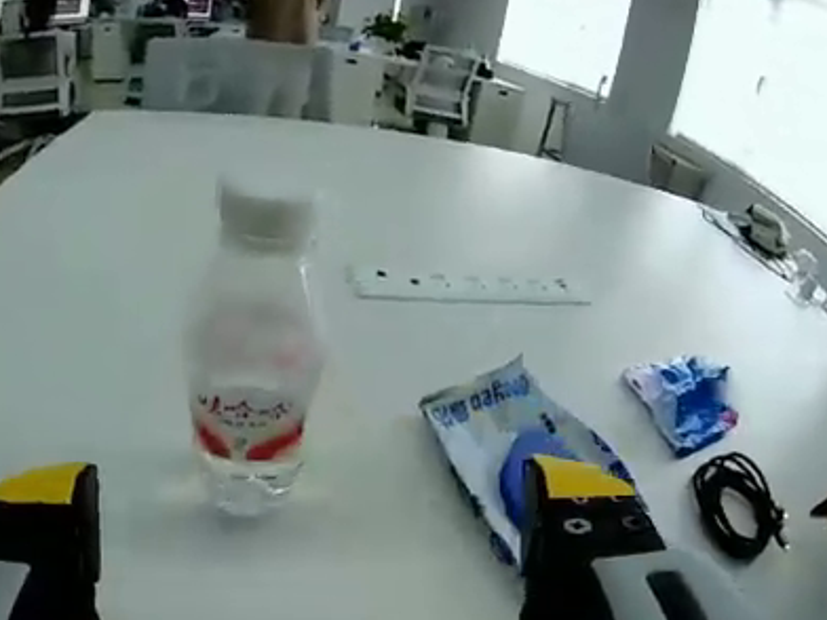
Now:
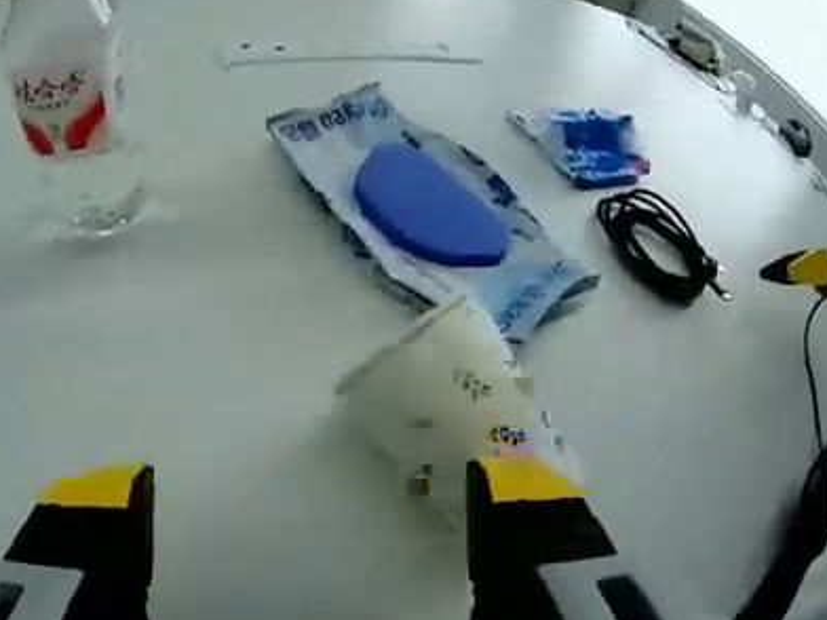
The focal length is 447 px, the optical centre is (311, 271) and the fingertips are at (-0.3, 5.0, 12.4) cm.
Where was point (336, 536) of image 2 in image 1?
out of view
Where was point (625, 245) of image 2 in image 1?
[713, 516]
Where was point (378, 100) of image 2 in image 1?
[522, 376]
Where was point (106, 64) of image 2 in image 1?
[313, 395]
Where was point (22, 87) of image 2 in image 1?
[210, 399]
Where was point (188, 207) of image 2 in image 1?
[337, 489]
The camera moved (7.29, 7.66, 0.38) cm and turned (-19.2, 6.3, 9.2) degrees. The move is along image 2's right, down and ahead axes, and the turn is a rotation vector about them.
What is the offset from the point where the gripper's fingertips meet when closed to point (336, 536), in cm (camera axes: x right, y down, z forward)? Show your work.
In image 1: out of view, so can't triangulate
Depth ≈ 15.1 cm
Right of the camera ≈ 1.0 cm
Down from the camera ≈ 10.3 cm
Offset = (right, down, depth) - fingertips = (1.0, 10.3, 15.1) - (-0.3, 5.0, 12.4) = (1.3, 5.3, 2.7) cm
If I closed now, would that point be between the fingertips? no
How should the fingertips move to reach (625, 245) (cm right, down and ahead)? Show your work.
In image 1: (713, 516)
Lens distortion: too large to triangulate
Depth ≈ 25.7 cm
Right of the camera ≈ 22.1 cm
Down from the camera ≈ -1.8 cm
Offset = (right, down, depth) - fingertips = (22.1, -1.8, 25.7) - (-0.3, 5.0, 12.4) = (22.4, -6.8, 13.3) cm
If I closed now, would that point be between the fingertips? no
